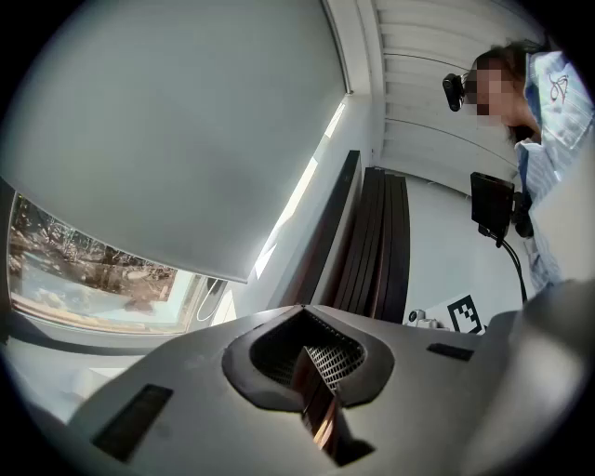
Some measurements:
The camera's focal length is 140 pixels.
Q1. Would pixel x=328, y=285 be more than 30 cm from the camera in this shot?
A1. Yes

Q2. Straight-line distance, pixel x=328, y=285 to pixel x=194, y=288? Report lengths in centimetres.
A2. Roughly 74.5 cm

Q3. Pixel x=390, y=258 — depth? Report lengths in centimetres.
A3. Roughly 57.6 cm

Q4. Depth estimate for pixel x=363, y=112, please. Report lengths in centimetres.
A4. Roughly 79.1 cm

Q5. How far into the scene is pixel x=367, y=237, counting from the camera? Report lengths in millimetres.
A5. Roughly 647 mm

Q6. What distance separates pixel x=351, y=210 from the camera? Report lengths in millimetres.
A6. Roughly 704 mm

